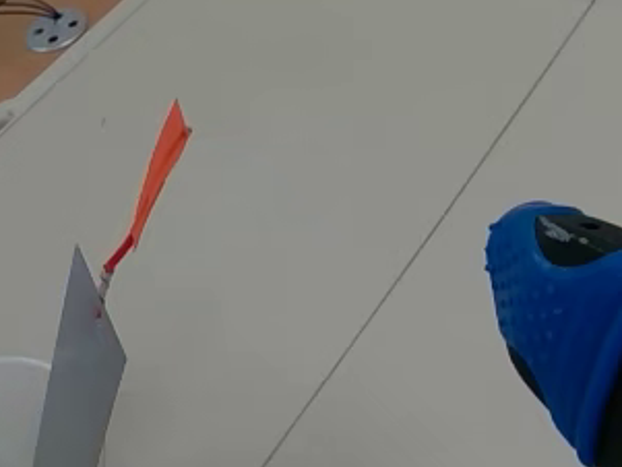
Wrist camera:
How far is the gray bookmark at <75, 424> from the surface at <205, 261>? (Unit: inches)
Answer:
6.3 in
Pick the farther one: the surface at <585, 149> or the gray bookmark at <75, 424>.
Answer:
the surface at <585, 149>
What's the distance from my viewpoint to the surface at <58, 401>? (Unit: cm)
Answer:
23.4 cm
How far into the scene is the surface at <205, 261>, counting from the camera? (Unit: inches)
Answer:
14.9 in
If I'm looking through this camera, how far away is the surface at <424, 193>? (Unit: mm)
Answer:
380 mm
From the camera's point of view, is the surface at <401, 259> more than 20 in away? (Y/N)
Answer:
N
